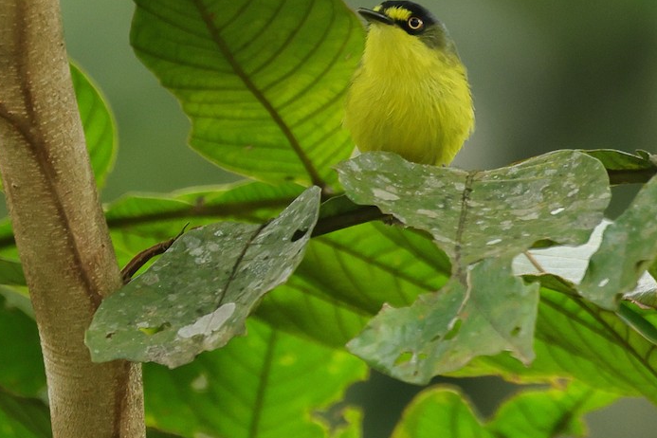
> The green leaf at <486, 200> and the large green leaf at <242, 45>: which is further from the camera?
That would be the large green leaf.
